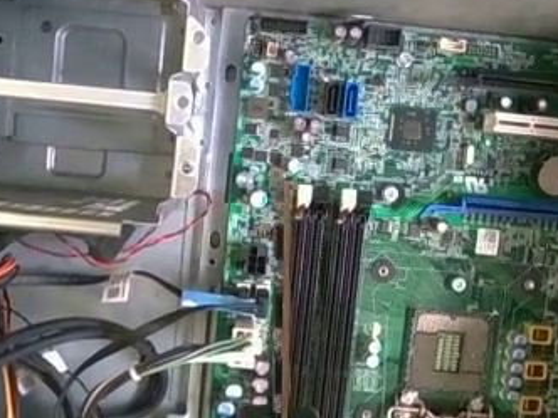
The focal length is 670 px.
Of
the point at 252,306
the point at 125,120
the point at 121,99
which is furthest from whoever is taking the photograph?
the point at 125,120

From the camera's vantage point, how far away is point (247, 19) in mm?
324

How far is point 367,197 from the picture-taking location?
0.32m

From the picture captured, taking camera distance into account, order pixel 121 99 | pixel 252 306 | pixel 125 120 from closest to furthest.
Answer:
pixel 121 99 → pixel 252 306 → pixel 125 120

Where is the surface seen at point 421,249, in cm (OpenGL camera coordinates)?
(7.1, -2.0, -33.9)

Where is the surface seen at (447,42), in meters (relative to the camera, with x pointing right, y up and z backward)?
(0.082, 0.081, -0.330)

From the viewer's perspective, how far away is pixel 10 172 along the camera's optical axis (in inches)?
13.12

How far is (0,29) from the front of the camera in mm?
324

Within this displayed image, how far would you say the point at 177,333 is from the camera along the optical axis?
1.123ft

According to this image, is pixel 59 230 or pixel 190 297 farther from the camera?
pixel 190 297

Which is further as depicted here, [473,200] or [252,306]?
[473,200]

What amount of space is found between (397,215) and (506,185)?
57mm

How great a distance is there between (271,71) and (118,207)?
11.1 centimetres

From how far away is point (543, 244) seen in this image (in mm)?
345

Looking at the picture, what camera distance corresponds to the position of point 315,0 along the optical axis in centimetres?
29.8

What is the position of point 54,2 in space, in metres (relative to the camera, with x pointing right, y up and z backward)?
(-0.113, 0.104, -0.328)

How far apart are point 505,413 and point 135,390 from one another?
0.632 feet

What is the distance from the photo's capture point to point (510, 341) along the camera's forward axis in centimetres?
34.6

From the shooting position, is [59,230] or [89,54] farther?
[89,54]

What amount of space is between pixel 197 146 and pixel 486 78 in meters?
0.20

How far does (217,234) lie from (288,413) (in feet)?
0.62

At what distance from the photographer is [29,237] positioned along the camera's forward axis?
32.0 cm
